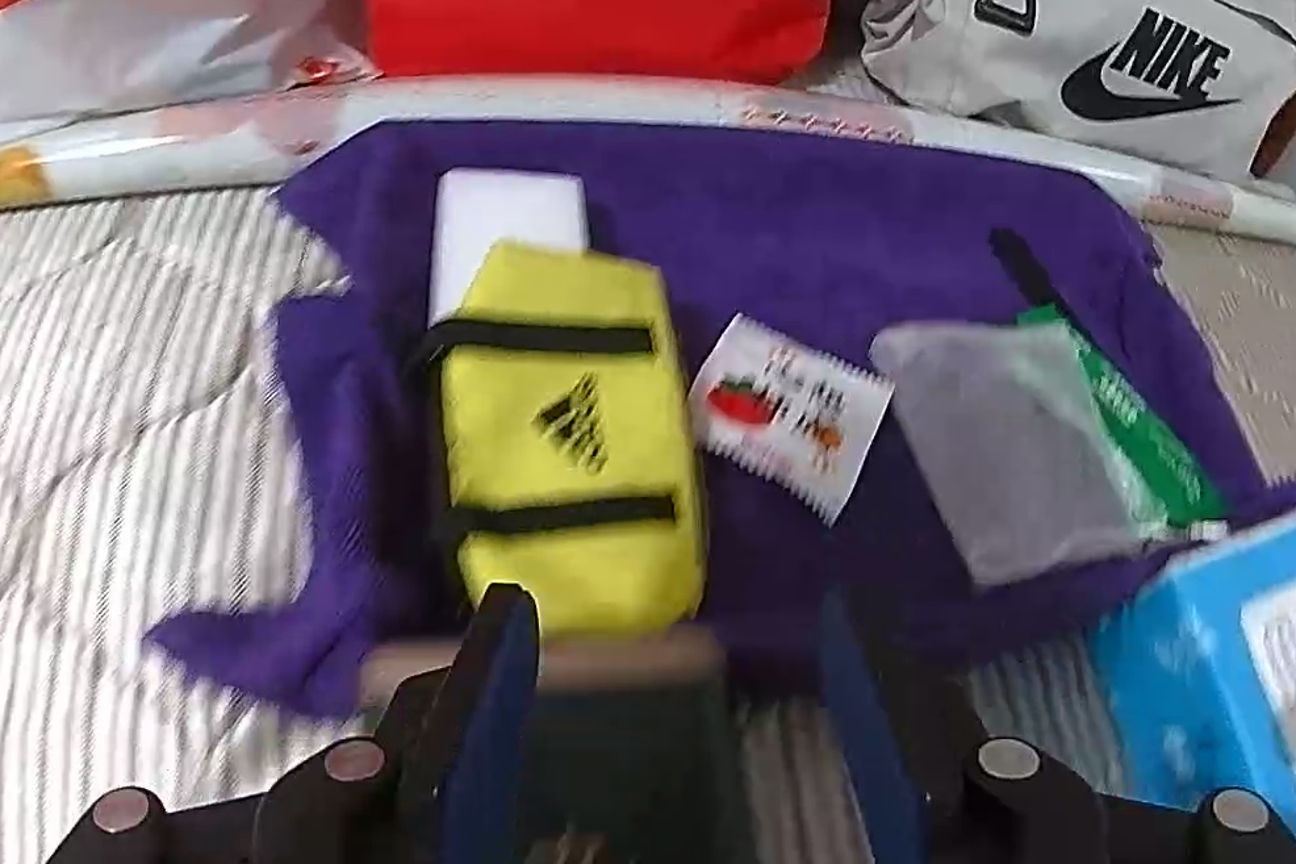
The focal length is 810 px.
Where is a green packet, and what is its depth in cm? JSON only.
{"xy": [1141, 422], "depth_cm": 29.8}
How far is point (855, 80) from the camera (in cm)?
43.2
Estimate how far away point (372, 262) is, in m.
0.237
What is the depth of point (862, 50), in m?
0.423
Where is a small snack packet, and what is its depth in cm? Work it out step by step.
Position in the image: (786, 429)
Edges: (704, 361), (865, 458)
Span in pixels = sqrt((865 - 704)^2 + (458 - 361)^2) = 188 px
Real span: about 6.4 cm
Depth = focal length * real span / span in pixels = 810 * 6.4 / 188 = 27.6 cm
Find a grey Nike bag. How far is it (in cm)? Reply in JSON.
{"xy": [1102, 15], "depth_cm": 34.7}
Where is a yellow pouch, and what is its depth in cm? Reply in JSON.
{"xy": [563, 435], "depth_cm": 21.0}
